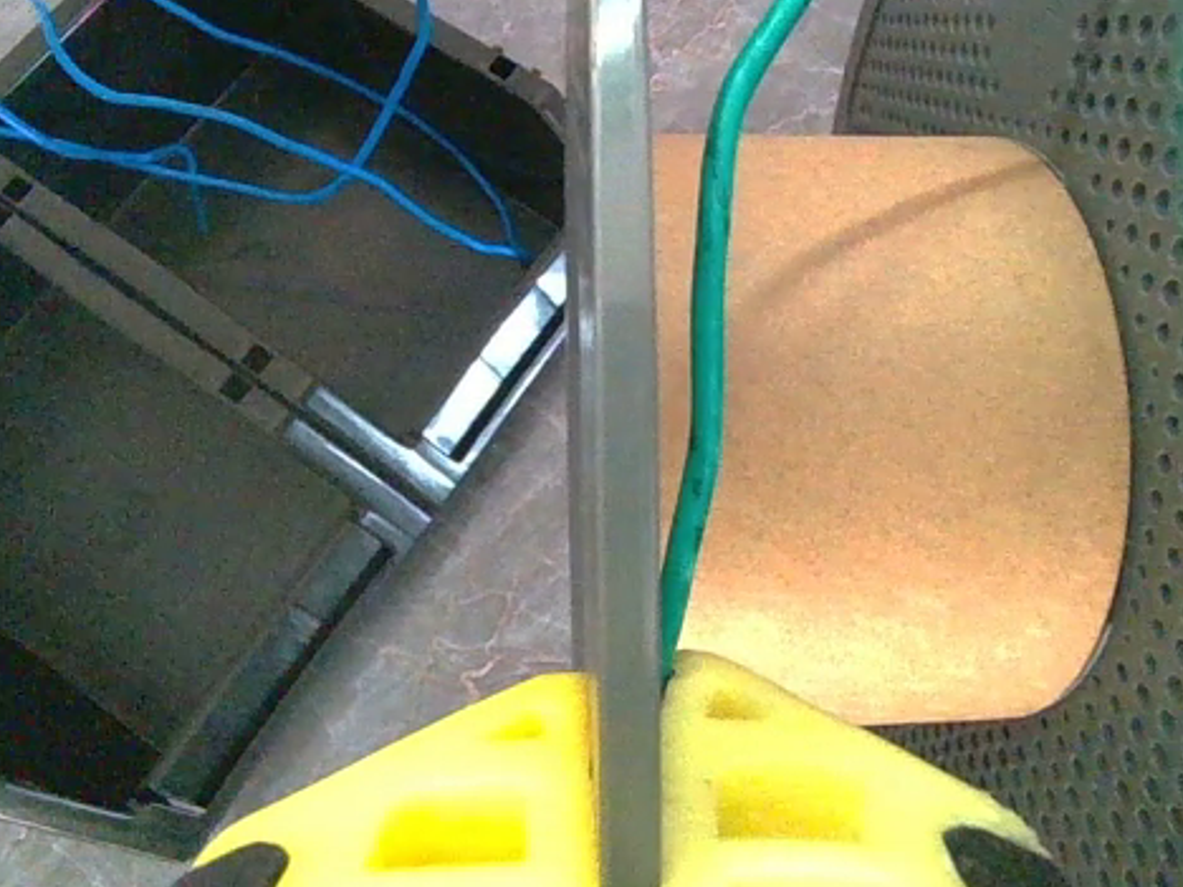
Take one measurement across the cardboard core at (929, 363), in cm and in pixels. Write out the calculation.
Physical span ~ 7.5 cm
Endpoints: (888, 720), (956, 140)
Span in the image = sqrt((956 - 888)**2 + (720 - 140)**2) = 584 px
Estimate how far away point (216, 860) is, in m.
0.063
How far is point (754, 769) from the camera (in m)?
0.071
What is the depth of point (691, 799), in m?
0.068
